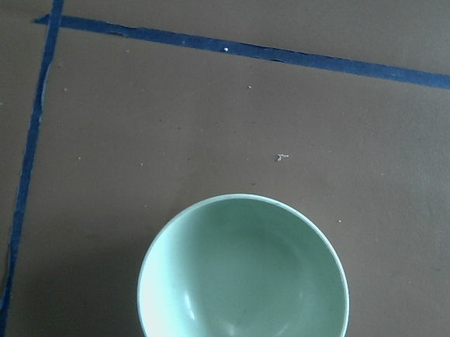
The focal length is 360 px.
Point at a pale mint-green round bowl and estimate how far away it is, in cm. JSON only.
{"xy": [244, 291], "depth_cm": 27.2}
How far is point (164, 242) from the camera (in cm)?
23.7
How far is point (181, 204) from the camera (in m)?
0.289
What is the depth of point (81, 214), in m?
0.297
